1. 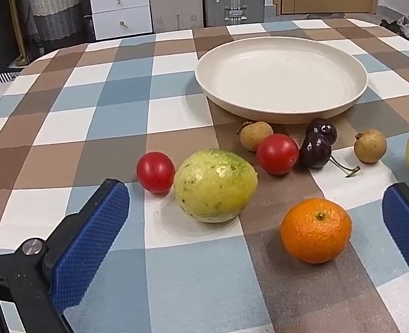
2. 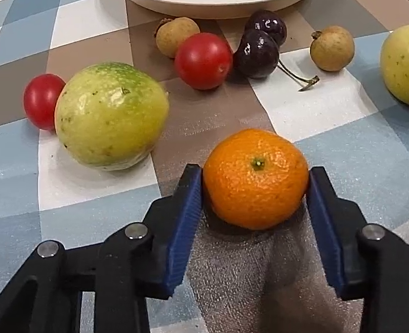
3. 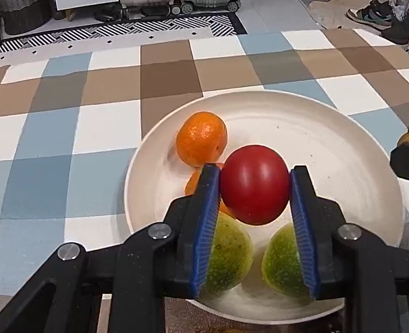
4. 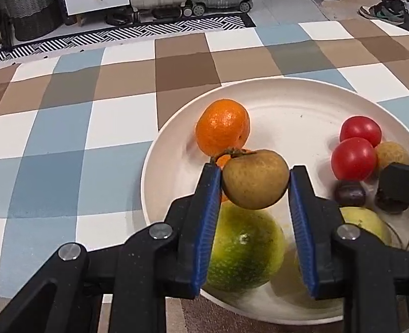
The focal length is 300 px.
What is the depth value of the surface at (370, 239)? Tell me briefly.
The depth of the surface at (370, 239) is 7.4cm.
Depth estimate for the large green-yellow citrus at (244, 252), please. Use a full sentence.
From the look of it, the large green-yellow citrus at (244, 252) is 12.9cm from the camera.
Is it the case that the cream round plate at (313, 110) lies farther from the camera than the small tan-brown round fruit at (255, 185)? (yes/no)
Yes
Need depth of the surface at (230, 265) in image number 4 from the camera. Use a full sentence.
The camera's distance to the surface at (230, 265) in image number 4 comes out to 12.9cm.
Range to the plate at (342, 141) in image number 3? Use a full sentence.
The estimated depth of the plate at (342, 141) in image number 3 from the camera is 24.0cm.
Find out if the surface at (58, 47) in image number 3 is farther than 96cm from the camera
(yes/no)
Yes
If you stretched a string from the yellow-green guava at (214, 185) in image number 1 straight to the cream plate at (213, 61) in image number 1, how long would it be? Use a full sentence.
The straight-line distance between the yellow-green guava at (214, 185) in image number 1 and the cream plate at (213, 61) in image number 1 is 22.7cm.
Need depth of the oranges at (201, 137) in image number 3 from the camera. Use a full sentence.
The oranges at (201, 137) in image number 3 sits 21.3cm from the camera.
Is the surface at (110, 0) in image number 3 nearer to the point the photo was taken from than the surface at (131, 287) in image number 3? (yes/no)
No
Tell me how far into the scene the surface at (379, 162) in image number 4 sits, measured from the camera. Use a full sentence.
The z-distance from the camera to the surface at (379, 162) in image number 4 is 18.3cm.
